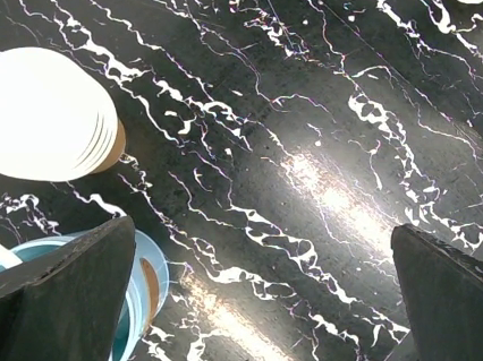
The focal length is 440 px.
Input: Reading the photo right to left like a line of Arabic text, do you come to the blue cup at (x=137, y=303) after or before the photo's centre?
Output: after
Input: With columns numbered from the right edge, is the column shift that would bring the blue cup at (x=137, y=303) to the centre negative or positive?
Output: negative
